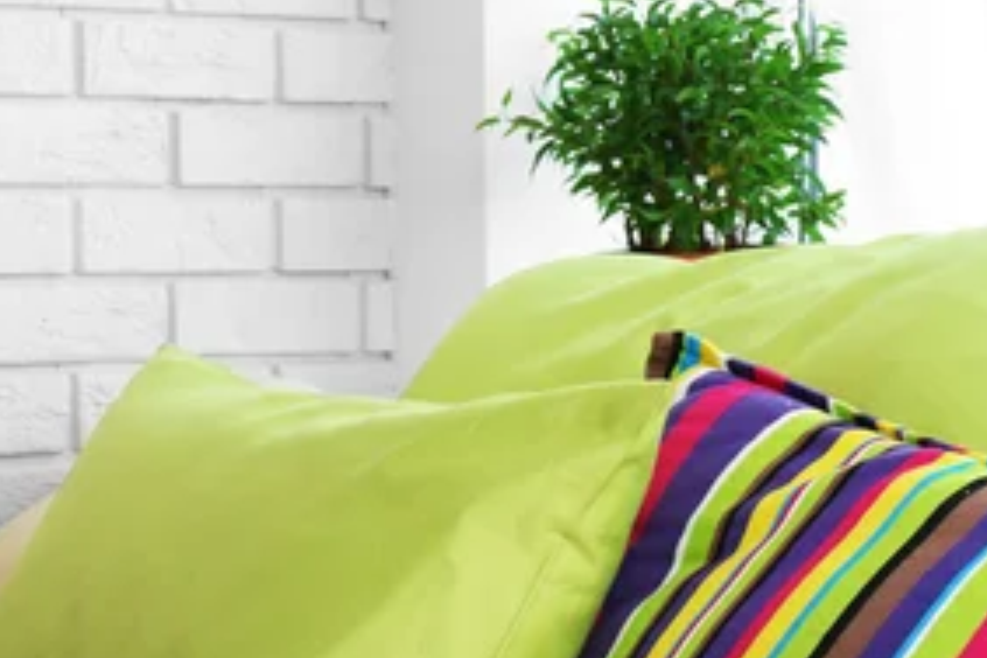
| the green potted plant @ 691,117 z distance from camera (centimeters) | 318.8 |
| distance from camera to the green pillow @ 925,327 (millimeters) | 2469 |
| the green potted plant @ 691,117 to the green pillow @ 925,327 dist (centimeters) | 75.5 |
